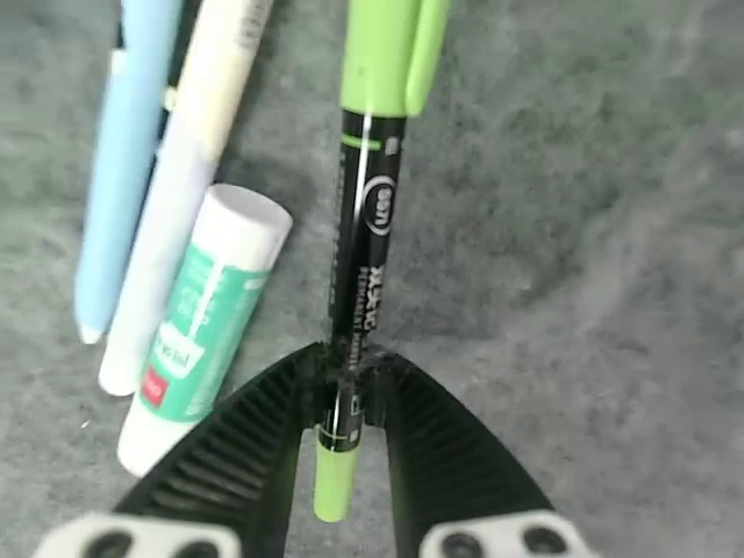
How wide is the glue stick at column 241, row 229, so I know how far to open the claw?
Best guess: 0.018 metres.
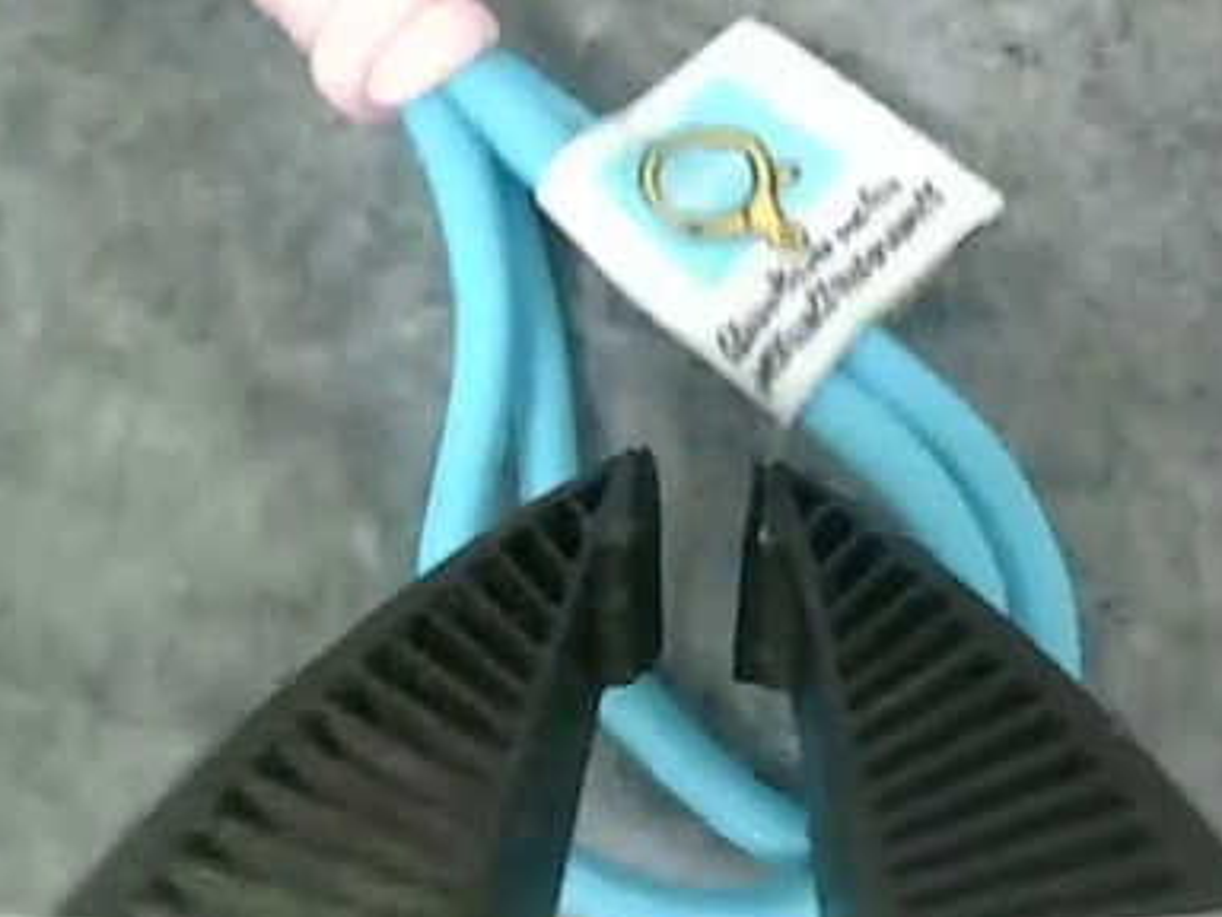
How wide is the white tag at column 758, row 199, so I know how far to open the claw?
Best guess: 0.029 metres.
